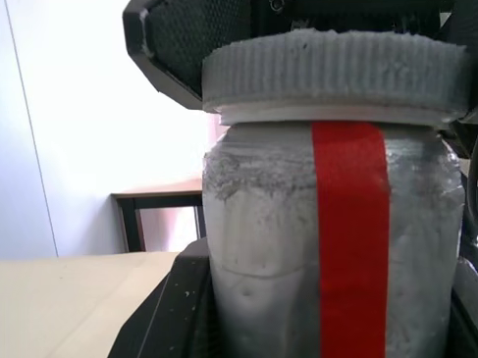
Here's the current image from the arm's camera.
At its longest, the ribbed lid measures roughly 46 mm.
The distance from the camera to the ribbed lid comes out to 56 mm.
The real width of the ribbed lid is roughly 12 mm.
